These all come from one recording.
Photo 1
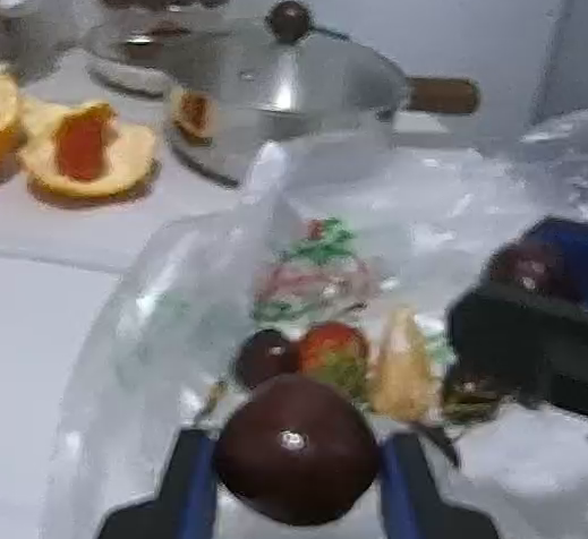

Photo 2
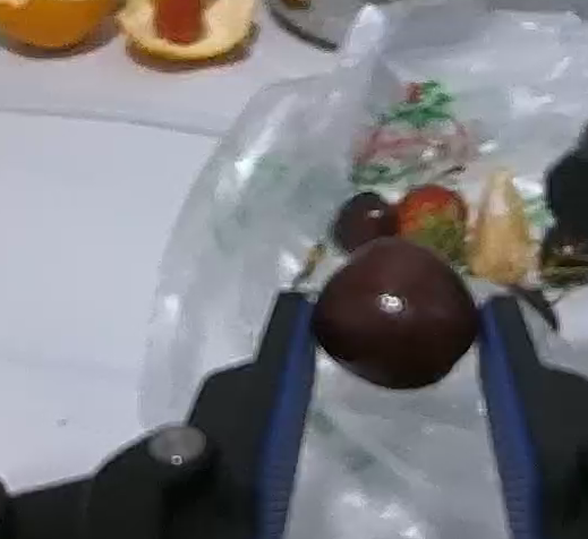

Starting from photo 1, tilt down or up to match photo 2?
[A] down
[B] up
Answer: A
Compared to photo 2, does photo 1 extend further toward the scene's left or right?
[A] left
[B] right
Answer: B
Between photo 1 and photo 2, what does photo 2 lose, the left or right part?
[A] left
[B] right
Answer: B
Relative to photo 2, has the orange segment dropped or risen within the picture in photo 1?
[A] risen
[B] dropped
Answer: B
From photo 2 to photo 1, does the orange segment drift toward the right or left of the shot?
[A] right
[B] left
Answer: B
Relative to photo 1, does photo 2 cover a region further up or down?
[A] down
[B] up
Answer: A
